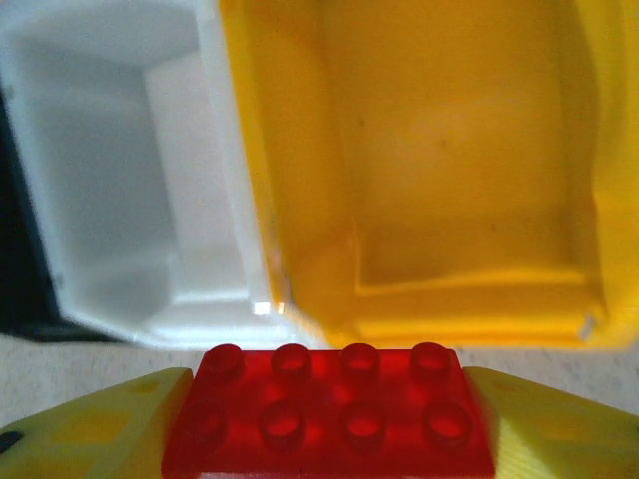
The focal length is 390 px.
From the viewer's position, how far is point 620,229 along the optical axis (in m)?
0.119

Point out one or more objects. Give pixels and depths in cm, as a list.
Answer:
- white bin (121,180): 21.9 cm
- red eight-stud brick (329,409): 8.2 cm

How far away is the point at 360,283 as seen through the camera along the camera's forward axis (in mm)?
202

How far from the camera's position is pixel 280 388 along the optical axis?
0.086 m

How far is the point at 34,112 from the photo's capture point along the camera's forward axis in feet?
0.587

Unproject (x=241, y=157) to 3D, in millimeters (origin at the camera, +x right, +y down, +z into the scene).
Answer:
(-28, -30, 137)

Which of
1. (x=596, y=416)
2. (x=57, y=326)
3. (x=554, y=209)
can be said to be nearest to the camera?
(x=596, y=416)

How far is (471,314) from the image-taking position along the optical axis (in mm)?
155

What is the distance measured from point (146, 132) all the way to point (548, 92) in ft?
0.711

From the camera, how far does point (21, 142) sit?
17.9 centimetres

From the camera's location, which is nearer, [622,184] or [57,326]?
[622,184]

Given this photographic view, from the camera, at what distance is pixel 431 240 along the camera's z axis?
19.2cm

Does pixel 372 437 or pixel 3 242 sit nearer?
pixel 372 437

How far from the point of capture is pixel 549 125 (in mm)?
164

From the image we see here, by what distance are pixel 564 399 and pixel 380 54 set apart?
164mm

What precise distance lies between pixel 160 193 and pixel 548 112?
214 millimetres

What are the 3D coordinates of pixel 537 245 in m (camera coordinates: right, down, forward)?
(0.097, 0.001, 0.174)

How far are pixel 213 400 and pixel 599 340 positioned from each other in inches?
5.47
